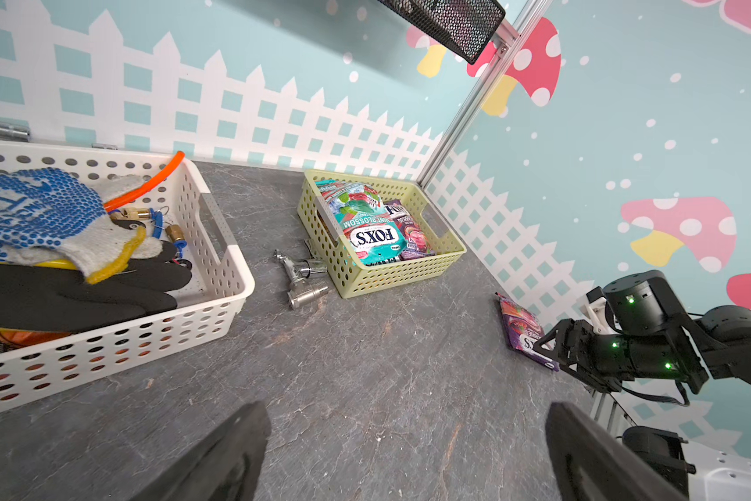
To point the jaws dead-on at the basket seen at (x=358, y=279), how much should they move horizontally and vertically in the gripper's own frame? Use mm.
Left by 63 millimetres / down by 136 millimetres.

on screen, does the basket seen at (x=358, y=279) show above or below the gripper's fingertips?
Above.

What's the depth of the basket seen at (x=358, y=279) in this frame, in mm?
432 millimetres.

